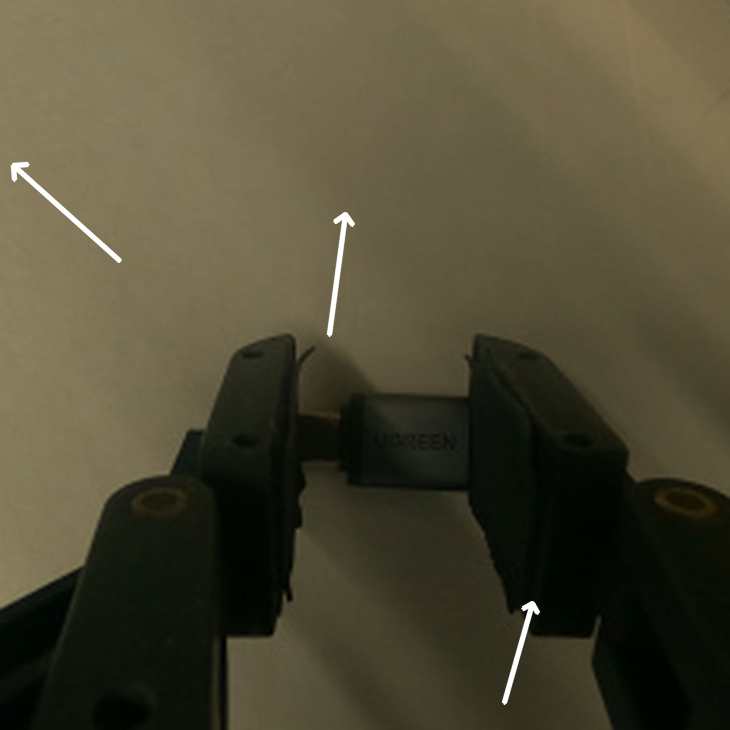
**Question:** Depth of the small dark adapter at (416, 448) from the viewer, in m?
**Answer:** 0.090

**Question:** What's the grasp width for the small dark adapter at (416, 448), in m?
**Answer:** 0.012

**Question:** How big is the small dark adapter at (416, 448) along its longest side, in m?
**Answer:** 0.017

